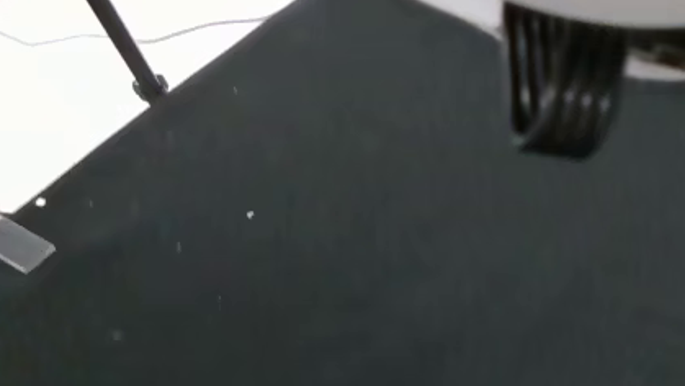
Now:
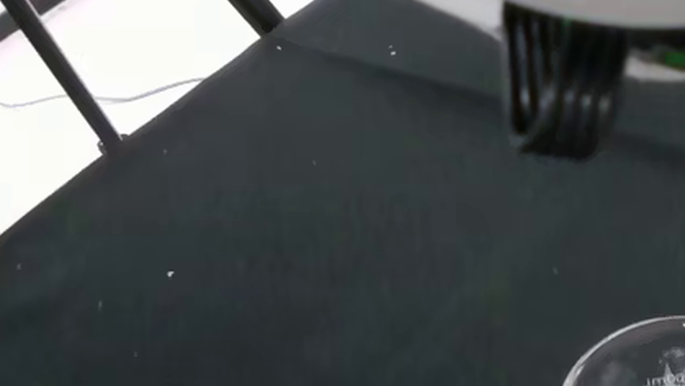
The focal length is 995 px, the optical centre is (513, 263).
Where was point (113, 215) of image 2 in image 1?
[184, 154]
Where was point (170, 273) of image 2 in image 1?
[248, 216]
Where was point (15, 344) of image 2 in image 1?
[90, 284]
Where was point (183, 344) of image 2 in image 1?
[266, 289]
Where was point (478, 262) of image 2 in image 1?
[570, 212]
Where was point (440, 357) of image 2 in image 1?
[536, 309]
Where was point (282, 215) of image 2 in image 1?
[360, 158]
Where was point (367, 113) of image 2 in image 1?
[443, 55]
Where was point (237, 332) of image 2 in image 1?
[322, 278]
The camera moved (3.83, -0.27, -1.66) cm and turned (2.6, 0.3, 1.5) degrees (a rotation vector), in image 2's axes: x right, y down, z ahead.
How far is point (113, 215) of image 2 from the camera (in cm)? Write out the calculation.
Match in image 1: (184, 154)
Lens distortion: small
Corrected for the turn = (184, 154) rotated by (-2.6, -0.3, -1.5) degrees = (177, 208)
Parallax in x = 177 - 113 = 64 px
Pixels from centre = 177 - 513 = -336 px
Depth = (focal length * move right - pixels from centre * move ahead) / parallax = (995 * 3.83 - (-336) * (-1.66)) / 64 = (3810.85 - 557.76) / 64 = 3253.09 / 64 = 50.8 cm
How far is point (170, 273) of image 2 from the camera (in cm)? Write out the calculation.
Match in image 1: (248, 216)
Lens distortion: small
Corrected for the turn = (248, 216) rotated by (-2.6, -0.3, -1.5) degrees = (242, 268)
Parallax in x = 242 - 170 = 72 px
Pixels from centre = 242 - 513 = -271 px
Depth = (focal length * move right - pixels from centre * move ahead) / parallax = (995 * 3.83 - (-271) * (-1.66)) / 72 = (3810.85 - 449.86) / 72 = 3360.99 / 72 = 46.7 cm
